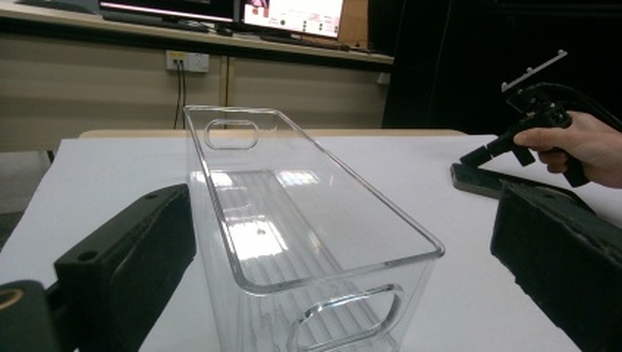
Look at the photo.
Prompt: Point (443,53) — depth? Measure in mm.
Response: 1489 mm.

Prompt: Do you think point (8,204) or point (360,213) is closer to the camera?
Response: Point (360,213).

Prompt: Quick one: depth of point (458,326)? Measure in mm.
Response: 208 mm.

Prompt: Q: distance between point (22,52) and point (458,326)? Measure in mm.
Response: 1534 mm.

